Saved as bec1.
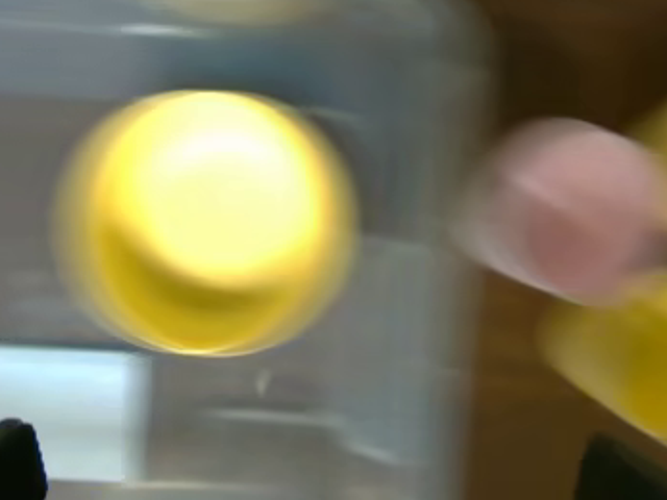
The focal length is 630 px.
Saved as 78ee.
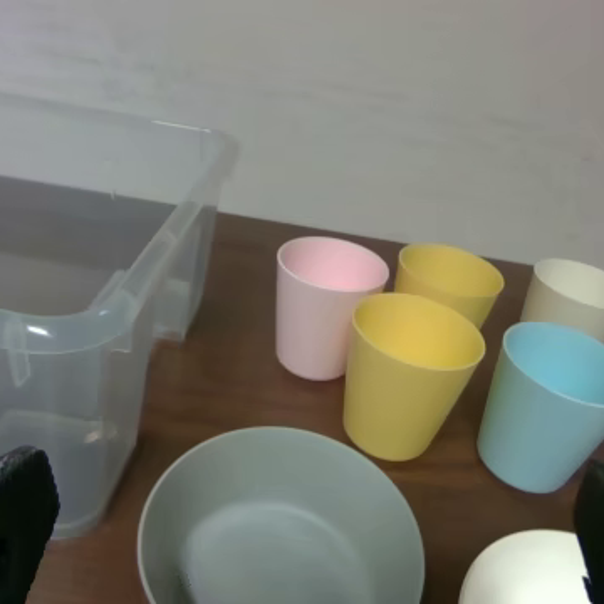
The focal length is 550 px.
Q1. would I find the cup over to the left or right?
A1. Right

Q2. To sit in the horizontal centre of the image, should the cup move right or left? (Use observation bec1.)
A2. Right

